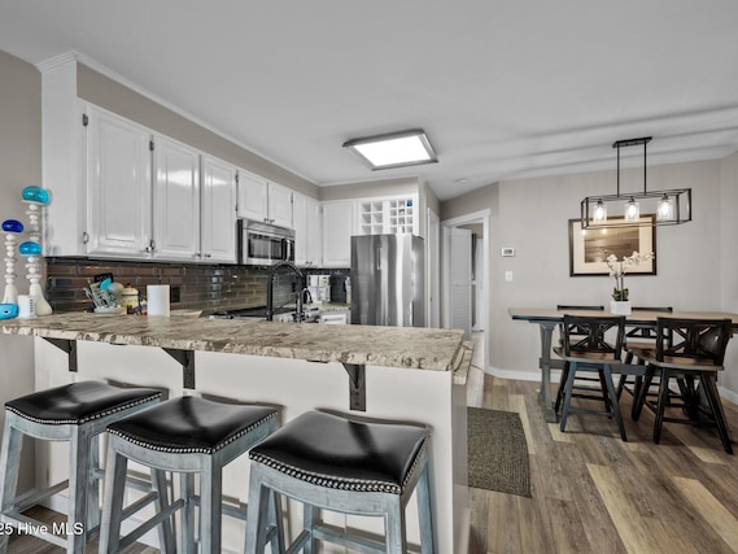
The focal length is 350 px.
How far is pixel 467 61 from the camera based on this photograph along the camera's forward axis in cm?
190

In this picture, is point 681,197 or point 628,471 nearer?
point 628,471

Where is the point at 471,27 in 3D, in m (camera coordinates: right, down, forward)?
(0.49, -1.18, 1.64)

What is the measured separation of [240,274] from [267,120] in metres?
1.53

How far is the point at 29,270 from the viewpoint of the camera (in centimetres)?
179

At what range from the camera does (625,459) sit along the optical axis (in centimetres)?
228

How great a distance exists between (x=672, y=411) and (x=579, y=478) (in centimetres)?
176

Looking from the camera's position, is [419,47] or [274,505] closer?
[274,505]

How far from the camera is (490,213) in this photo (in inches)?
174

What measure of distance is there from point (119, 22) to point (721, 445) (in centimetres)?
444

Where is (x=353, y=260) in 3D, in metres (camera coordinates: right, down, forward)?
(-0.15, -0.18, 3.66)

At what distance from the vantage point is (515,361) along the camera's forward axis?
418 cm

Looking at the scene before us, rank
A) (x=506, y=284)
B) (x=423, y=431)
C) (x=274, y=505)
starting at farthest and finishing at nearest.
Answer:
(x=506, y=284) → (x=274, y=505) → (x=423, y=431)

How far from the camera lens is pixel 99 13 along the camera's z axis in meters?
1.59

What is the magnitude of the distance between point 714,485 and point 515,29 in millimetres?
2760

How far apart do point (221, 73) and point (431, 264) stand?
3558 millimetres

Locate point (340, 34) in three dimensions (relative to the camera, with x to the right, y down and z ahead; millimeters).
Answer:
(-135, -1183, 1706)

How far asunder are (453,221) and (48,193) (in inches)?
180

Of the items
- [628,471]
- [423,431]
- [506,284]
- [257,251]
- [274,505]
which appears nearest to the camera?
[423,431]

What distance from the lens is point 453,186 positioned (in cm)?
459

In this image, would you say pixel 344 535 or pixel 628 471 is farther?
pixel 628 471

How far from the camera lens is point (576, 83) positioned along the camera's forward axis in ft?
6.92

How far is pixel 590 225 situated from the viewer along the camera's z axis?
3566 millimetres
